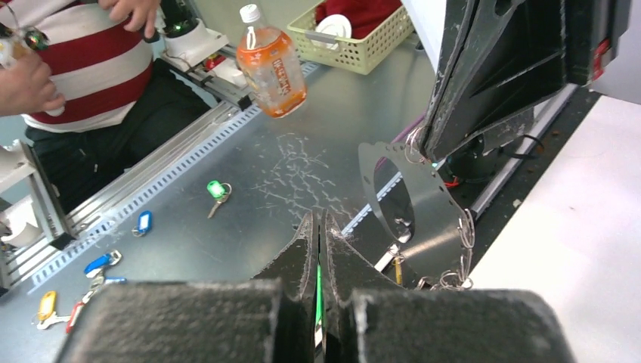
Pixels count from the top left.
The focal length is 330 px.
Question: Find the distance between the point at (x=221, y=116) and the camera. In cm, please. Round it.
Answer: approximately 71 centimeters

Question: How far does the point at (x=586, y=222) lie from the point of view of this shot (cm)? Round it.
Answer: approximately 40 centimeters

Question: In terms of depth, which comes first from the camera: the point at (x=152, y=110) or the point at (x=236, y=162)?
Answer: the point at (x=236, y=162)

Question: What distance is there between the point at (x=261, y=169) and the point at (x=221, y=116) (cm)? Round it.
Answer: approximately 21 centimeters

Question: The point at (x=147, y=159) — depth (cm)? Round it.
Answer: approximately 68 centimeters

